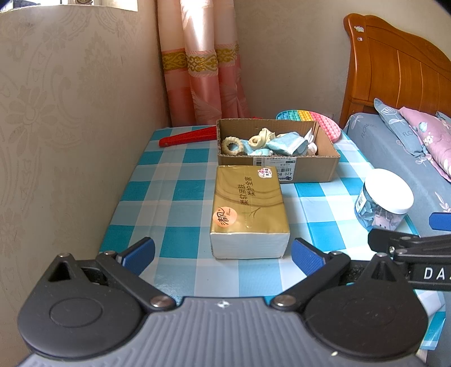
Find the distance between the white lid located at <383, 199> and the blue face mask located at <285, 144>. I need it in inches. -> 7.4 inches.
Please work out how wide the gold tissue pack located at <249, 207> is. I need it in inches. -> 3.6 inches.
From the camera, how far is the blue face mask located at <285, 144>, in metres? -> 0.344 metres.
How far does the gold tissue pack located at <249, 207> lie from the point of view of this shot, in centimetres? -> 25.8 centimetres.
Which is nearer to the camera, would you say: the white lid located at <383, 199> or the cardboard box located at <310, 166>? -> The white lid.
